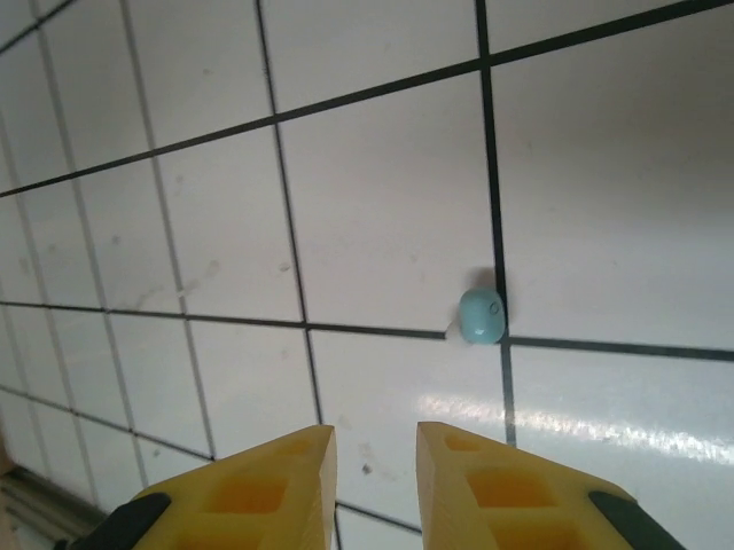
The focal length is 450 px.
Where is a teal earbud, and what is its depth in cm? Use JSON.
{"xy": [482, 315], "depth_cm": 16.3}
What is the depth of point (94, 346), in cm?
36.1
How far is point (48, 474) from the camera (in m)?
0.486
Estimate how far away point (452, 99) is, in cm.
16.3
